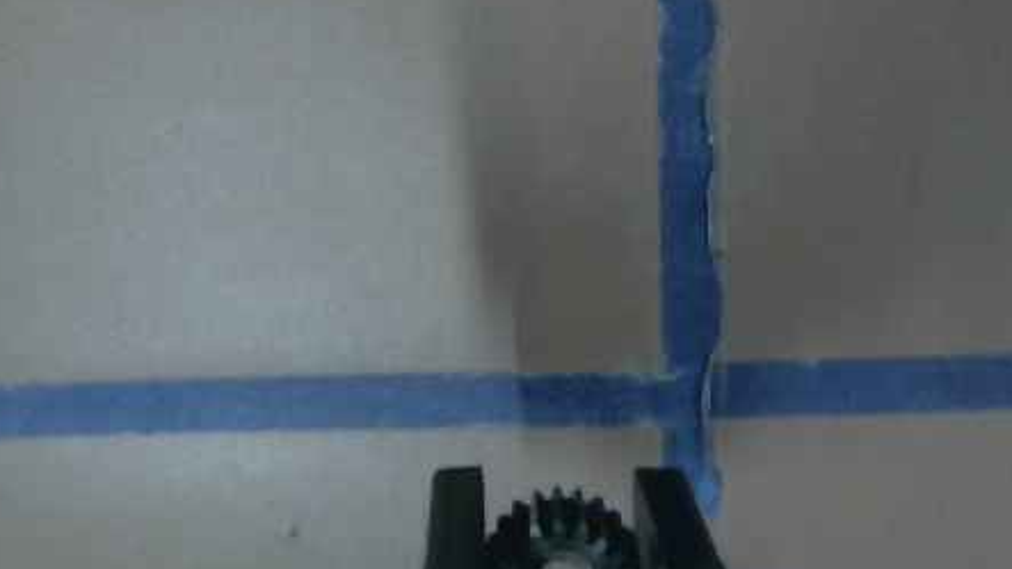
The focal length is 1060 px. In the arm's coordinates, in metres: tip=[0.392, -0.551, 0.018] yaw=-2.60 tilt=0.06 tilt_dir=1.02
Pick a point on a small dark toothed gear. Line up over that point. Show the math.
Small dark toothed gear: pixel (563, 554)
Spot straight below the gripper: (558, 535)
Gap right in the image ≈ 0.001 m
Gap up in the image ≈ 0.003 m
Image right, in the arm's axes = (cos(yaw), sin(yaw)) = (cos(-2.60), sin(-2.60)) = (-0.857, -0.516)
Image up, in the arm's axes = (-sin(yaw), cos(yaw)) = (0.516, -0.857)
Move = gap right * image right + gap up * image up = 0.001 * (-0.857, -0.516) + 0.003 * (0.516, -0.857) = (0.001, -0.003) m
New position = tip + move = (0.392, -0.551) + (0.001, -0.003) = (0.393, -0.554) m
Length of the move = sqrt(0.001^2 + (-0.003)^2) = 0.003 m
Lined up already (within 0.02 m)? 0.003 < 0.02, so yes
